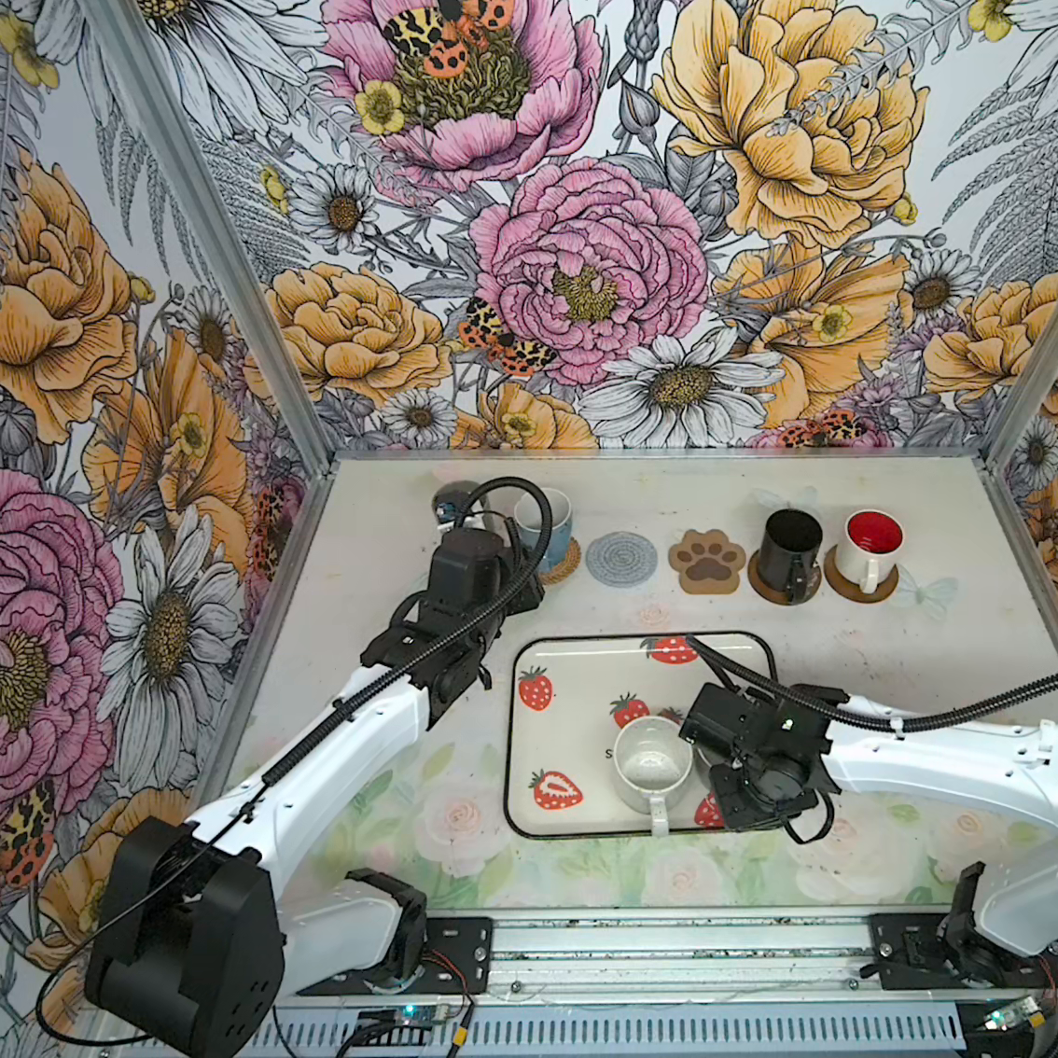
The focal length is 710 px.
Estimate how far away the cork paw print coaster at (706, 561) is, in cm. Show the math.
Real span ~ 12.0 cm
Opposite edges: (668, 561), (745, 561)
Apparent span = 745 - 668 = 77 px
Distance from the camera = focal length * real span / apparent span = 710 * 12.0 / 77 = 110.6 cm
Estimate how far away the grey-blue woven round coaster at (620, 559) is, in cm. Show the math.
Real span ~ 11.4 cm
Opposite edges: (583, 559), (657, 559)
Apparent span = 657 - 583 = 74 px
Distance from the camera = focal length * real span / apparent span = 710 * 11.4 / 74 = 109.4 cm
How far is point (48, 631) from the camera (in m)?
0.69
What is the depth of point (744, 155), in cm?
90.9
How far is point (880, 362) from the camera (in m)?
1.15
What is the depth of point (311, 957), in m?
0.53
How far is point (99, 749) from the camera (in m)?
0.76
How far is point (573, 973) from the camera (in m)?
0.74
